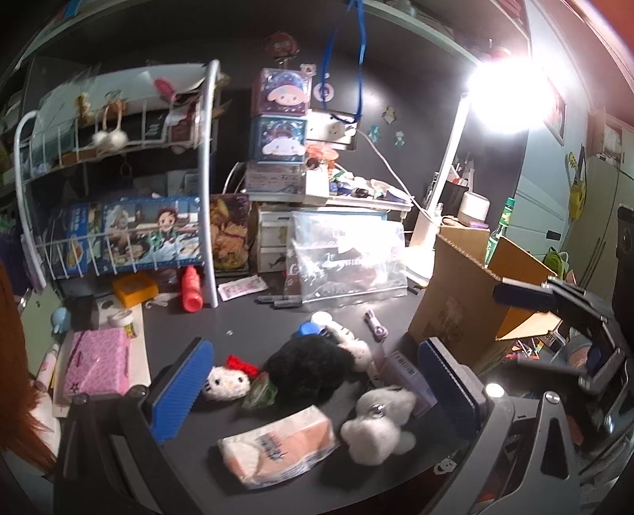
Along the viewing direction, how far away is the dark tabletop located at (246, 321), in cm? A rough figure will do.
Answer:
It's about 35 centimetres away.
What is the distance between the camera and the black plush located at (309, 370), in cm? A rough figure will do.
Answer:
Depth: 24 centimetres.
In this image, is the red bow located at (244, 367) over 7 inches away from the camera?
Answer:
Yes
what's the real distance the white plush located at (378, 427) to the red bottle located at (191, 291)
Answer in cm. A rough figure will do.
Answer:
Looks like 32 centimetres.
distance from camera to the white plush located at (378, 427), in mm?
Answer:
I'd say 181 millimetres.
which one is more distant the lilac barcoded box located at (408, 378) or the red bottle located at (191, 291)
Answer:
The red bottle is further away.
